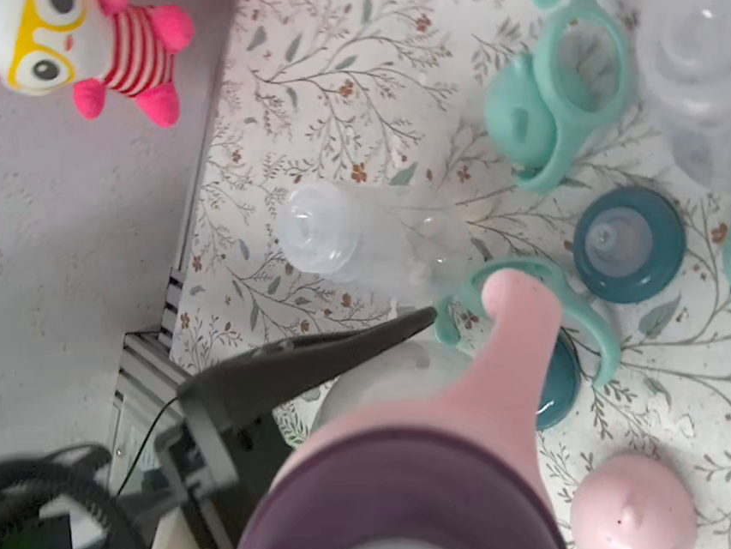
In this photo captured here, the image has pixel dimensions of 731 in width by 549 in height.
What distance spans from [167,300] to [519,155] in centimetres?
51.4

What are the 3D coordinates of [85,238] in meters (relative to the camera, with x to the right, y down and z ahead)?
(-0.319, -0.037, 0.705)

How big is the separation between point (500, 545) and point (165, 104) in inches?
24.31

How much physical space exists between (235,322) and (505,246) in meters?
0.322

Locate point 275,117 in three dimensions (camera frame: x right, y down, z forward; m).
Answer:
(-0.086, -0.145, 0.595)

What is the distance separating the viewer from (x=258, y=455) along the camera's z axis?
197 mm

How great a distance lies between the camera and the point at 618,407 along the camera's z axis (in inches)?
13.79

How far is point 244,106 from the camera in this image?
2.070ft

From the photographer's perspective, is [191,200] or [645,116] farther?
[191,200]

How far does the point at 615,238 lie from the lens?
12.77 inches

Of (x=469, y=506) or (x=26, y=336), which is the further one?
(x=26, y=336)

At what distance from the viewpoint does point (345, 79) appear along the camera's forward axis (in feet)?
1.751

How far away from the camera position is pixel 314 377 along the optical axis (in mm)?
209

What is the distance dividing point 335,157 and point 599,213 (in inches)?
10.30

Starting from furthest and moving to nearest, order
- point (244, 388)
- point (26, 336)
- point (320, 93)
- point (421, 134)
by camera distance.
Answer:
point (26, 336)
point (320, 93)
point (421, 134)
point (244, 388)

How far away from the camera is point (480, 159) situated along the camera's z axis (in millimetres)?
433

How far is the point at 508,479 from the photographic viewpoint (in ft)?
0.313

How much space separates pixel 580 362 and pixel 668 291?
7.1 centimetres

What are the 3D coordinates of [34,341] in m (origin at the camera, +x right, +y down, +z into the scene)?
(-0.371, 0.073, 0.694)

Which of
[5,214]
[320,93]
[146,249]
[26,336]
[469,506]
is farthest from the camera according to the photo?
[146,249]

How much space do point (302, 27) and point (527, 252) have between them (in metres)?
0.324

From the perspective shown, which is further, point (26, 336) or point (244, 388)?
point (26, 336)

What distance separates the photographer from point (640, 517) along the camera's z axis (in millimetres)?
292
